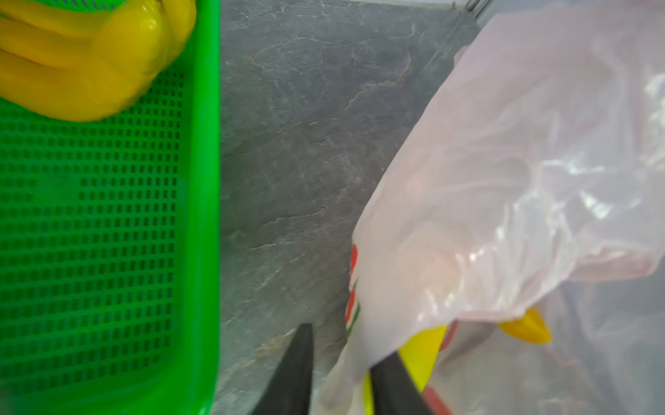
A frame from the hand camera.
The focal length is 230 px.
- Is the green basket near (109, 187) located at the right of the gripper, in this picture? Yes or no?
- no
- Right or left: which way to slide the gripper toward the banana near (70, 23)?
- left
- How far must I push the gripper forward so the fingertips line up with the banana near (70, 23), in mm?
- 180 mm
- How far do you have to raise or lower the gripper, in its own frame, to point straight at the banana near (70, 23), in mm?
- 127 mm up
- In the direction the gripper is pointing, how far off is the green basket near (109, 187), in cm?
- 12.4 cm
